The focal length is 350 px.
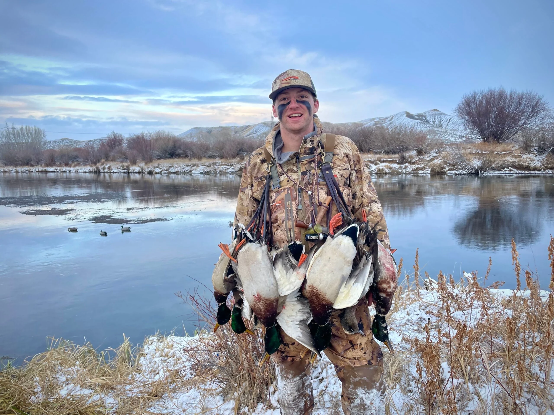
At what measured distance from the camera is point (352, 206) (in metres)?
2.38

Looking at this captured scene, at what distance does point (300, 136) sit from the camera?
244cm

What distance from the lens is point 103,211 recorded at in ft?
41.9

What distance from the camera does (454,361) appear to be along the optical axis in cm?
263

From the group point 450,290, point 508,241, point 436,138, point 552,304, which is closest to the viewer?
point 552,304

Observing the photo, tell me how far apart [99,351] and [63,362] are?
0.58m

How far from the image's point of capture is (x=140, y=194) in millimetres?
17969

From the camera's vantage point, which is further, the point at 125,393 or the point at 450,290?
the point at 450,290

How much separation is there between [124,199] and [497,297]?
50.4ft

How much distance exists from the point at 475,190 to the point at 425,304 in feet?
43.9

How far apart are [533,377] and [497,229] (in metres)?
7.28

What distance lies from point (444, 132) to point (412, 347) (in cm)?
6529

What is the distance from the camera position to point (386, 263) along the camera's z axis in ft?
6.28

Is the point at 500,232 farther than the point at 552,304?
Yes

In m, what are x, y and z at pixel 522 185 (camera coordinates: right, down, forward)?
(11.33, -1.02, 16.39)

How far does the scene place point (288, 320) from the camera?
6.50 ft

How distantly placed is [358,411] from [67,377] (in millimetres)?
2916

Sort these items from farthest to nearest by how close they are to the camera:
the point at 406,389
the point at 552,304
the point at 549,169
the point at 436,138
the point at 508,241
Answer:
the point at 436,138
the point at 549,169
the point at 508,241
the point at 406,389
the point at 552,304

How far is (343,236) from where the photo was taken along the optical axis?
1805 mm

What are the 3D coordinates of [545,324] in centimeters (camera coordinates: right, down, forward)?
(218, 95, 288)

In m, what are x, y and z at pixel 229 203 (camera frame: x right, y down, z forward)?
(-1.85, -0.14, 13.77)

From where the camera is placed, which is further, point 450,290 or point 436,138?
point 436,138

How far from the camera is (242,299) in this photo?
2172 millimetres
